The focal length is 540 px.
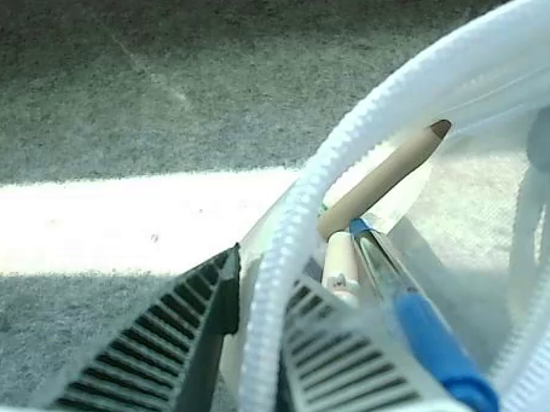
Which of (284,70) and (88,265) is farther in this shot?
(284,70)

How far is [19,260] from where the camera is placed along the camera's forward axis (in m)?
0.282

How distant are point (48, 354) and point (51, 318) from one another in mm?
17

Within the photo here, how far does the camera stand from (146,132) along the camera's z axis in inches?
12.43

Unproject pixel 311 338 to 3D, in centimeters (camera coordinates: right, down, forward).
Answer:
(0.6, 2.3, 9.8)

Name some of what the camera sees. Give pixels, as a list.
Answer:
- blue pen (422, 343)
- wooden pencil (391, 170)

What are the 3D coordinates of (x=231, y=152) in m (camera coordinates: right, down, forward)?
(-0.025, -0.030, 0.308)

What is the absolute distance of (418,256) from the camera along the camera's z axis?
0.272 metres

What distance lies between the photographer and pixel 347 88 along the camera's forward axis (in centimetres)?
32.5

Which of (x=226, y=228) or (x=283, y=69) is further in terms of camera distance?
(x=283, y=69)

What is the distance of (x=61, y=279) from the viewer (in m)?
0.277

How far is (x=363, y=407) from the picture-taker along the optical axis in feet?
0.268

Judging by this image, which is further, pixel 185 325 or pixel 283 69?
pixel 283 69

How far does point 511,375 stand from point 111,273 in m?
0.217

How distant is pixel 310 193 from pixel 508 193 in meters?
0.222

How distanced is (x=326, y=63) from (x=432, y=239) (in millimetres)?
129

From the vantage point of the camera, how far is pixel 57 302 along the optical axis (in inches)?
10.70

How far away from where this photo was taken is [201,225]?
0.946ft
